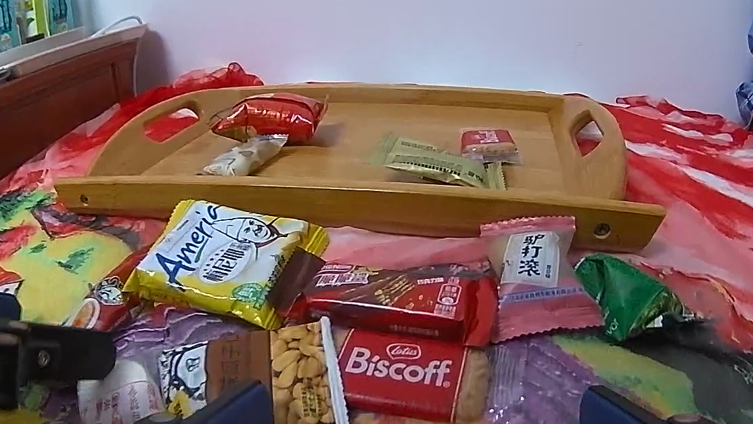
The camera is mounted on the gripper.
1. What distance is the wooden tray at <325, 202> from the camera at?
About 25.5 cm from the camera.
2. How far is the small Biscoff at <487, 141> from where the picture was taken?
33.2 cm.
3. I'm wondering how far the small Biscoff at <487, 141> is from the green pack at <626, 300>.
About 17.3 cm, straight-line.
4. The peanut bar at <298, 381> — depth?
The depth is 16.7 cm.
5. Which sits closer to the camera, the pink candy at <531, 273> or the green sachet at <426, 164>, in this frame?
The closer one is the pink candy.
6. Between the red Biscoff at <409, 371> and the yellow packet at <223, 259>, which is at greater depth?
The yellow packet sits farther back.
